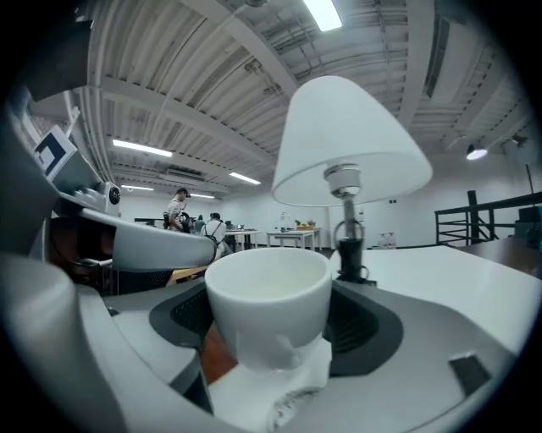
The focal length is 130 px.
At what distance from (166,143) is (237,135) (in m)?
1.733

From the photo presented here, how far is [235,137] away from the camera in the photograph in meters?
2.352

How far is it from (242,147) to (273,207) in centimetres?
243.5

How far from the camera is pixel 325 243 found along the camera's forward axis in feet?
11.593

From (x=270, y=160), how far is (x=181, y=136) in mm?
2261

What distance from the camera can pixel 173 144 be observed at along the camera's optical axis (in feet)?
7.699

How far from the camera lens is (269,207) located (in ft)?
15.113

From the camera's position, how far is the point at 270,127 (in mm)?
2295

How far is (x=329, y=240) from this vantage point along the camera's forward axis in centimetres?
347.1

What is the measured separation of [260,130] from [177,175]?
2894mm

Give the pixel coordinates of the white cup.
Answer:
(267, 304)

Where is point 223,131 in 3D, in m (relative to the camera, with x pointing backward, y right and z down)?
(-2.088, -0.894, -1.591)

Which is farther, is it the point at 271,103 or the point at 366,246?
the point at 366,246

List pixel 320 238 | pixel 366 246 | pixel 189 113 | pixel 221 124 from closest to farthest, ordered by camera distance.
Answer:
pixel 189 113
pixel 221 124
pixel 366 246
pixel 320 238

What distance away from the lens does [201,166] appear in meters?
3.289

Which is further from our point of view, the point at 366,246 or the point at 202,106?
the point at 366,246

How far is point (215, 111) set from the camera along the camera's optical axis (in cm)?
174.3

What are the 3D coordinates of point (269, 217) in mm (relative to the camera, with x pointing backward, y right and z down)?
(-4594, -19, 98)
